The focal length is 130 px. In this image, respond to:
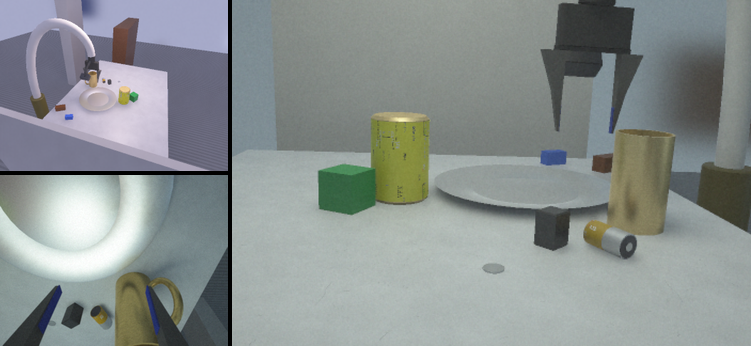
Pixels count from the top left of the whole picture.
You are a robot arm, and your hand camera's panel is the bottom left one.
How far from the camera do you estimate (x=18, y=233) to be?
0.180 meters

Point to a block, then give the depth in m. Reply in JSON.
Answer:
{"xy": [72, 316], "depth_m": 0.243}

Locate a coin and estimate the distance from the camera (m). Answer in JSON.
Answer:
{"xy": [52, 323], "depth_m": 0.307}

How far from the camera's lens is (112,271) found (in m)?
0.202

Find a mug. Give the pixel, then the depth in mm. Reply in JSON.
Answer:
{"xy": [137, 310], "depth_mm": 158}

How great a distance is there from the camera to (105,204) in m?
0.158

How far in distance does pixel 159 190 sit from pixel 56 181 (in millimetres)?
115

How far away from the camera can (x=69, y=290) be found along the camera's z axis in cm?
24.8

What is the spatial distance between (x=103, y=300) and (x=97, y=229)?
14.8cm

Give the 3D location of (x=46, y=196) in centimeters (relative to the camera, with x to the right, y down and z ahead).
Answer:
(-8.0, -7.7, 15.4)

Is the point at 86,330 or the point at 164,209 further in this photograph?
the point at 86,330

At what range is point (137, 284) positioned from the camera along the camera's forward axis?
0.635 feet

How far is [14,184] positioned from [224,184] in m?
0.240

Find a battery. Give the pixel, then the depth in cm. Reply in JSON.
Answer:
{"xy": [101, 317], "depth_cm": 25.4}

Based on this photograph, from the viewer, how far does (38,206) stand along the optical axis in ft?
0.527

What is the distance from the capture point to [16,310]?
0.286m

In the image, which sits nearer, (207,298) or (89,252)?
(89,252)

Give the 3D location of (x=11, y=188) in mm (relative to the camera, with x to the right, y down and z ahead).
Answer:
(-119, -84, 151)

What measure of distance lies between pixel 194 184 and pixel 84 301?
0.257 meters

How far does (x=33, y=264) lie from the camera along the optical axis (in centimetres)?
20.0

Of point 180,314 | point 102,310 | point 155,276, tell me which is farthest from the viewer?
point 102,310
